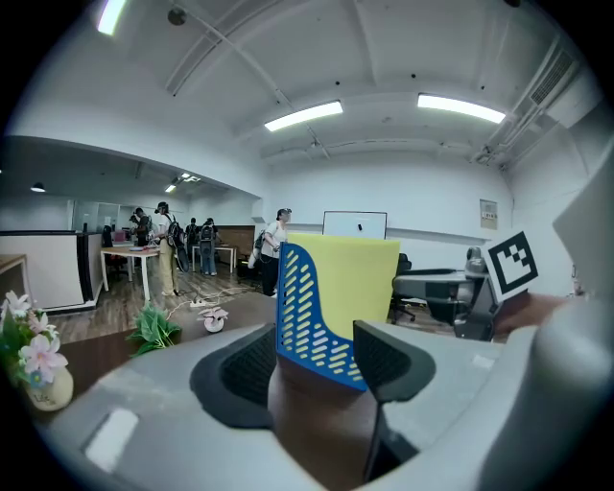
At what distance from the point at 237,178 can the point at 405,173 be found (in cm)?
342.6

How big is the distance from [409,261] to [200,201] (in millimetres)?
7198

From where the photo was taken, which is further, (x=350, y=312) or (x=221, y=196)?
(x=221, y=196)

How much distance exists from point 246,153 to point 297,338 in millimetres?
3775

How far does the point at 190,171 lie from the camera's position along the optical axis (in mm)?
1875

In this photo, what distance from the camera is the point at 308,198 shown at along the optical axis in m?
3.117

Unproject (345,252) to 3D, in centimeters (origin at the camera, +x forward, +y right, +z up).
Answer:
(25.9, 6.2, -0.5)

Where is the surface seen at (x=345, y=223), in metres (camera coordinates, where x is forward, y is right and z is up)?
(2.646, 0.641, 0.489)

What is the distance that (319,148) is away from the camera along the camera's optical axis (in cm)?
255.9

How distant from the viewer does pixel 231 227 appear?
4.226 metres

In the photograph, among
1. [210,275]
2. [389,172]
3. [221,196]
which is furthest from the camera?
[221,196]

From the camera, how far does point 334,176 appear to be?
2.855m

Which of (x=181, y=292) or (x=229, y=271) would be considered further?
(x=229, y=271)

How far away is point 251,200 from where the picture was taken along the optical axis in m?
3.836

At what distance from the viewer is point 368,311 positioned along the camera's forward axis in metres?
0.239

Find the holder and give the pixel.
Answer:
[307,307]

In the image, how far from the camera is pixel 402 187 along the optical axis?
2320 millimetres

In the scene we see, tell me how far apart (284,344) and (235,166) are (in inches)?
136.49
